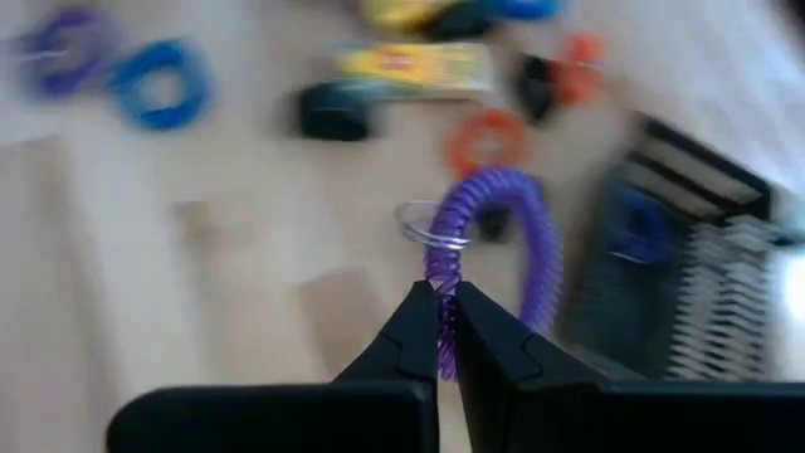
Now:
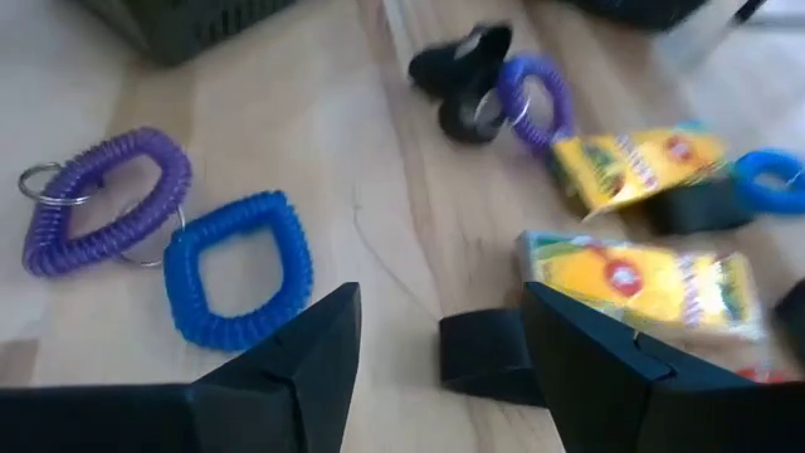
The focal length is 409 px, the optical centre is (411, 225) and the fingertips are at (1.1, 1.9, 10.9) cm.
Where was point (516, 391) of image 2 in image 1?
[339, 129]
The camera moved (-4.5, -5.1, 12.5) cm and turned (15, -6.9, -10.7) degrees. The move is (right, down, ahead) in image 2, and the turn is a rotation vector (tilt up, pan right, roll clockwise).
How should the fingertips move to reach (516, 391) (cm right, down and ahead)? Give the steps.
Match in image 1: (339, 129)
Lens distortion: small
With the camera's turn undone = (339, 129) rotated by (-15, 6.9, 10.7) degrees = (399, 231)
Disparity in y = 231 - 391 = -160 px
Pixels from centre = 231 - 225 = 6 px
Depth = (focal length * move down - pixels from centre * move ahead) / disparity = (409 * (-5.1) - 6 * 12.5) / (-160) = (-2085.9 - 75) / (-160) = -2160.9 / (-160) = 13.5 cm
Right of the camera = (x - centre x) * depth / focal length = (516 - 411) * 13.5 / 409 = 3.5 cm
Down from the camera = (y - centre y) * depth / focal length = (391 - 225) * 13.5 / 409 = 5.5 cm
From the fingertips = (right, down, depth) - fingertips = (3.5, 5.5, 13.5) - (1.1, 1.9, 10.9) = (2.4, 3.6, 2.6) cm
Between the fingers? no
